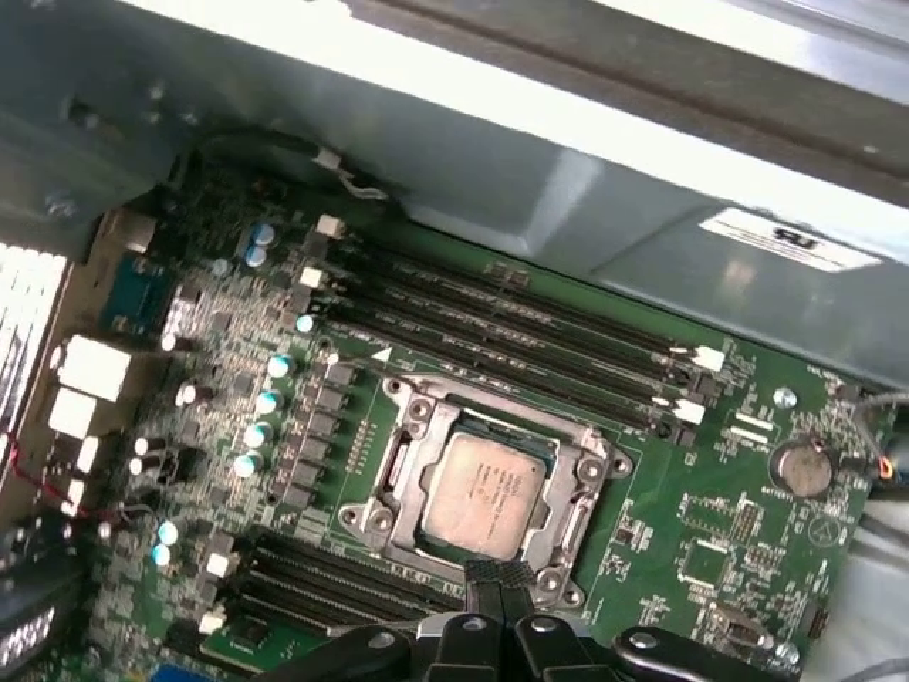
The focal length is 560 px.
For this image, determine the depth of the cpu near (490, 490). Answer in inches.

I'd say 8 inches.

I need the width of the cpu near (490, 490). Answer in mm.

Probably around 40 millimeters.

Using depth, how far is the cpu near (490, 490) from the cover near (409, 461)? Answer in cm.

About 3 centimeters, straight-line.

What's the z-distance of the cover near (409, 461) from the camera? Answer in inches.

9 inches, roughly.

